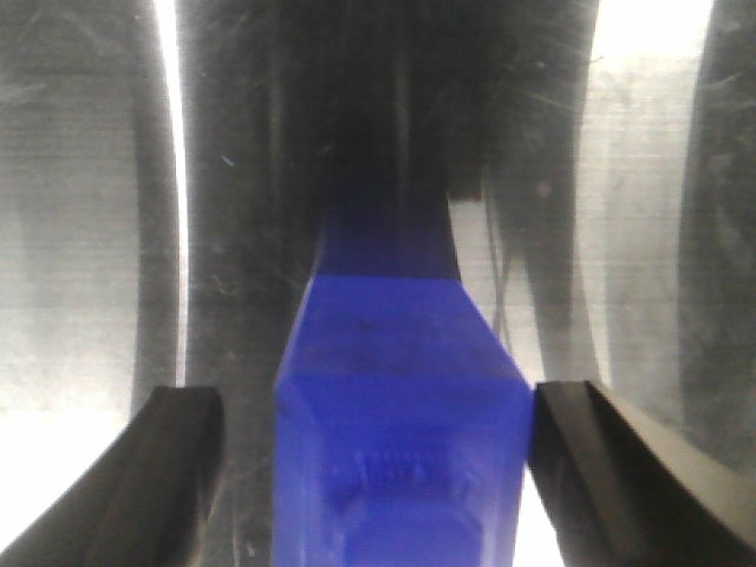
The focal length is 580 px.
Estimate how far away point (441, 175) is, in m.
0.16
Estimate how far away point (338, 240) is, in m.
0.16
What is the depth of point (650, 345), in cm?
16.8
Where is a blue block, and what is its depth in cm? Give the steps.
Location: (405, 404)
Edges: (276, 420), (529, 423)
Size in the image = √((529 - 276)² + (423 - 420)²) = 253 px
Actual size ≈ 4.3 cm
Depth = focal length · actual size / size in the image = 580 · 4.3 / 253 = 9.9 cm
